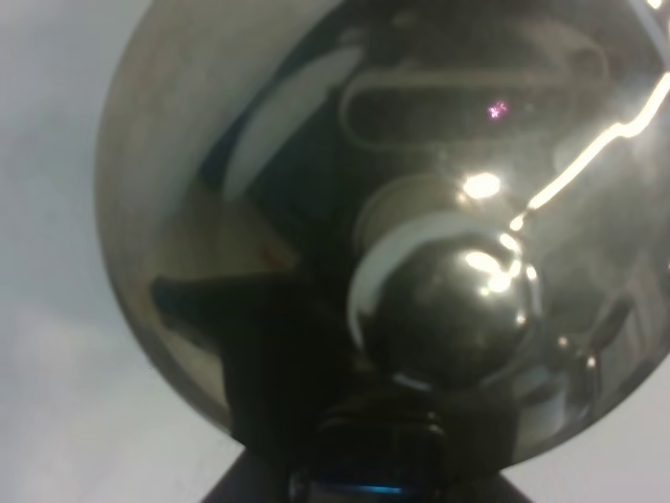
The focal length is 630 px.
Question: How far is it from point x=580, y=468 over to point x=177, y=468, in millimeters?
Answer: Straight line: 140 millimeters.

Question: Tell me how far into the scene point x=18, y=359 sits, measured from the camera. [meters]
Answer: Close to 0.199 meters.

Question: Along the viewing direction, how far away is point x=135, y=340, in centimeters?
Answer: 20.2 centimeters or so.

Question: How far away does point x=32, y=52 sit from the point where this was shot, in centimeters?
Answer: About 18.7 centimeters.

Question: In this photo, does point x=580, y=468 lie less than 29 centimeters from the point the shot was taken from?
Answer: Yes

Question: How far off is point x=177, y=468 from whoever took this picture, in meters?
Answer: The camera is 0.210 meters from point x=177, y=468.

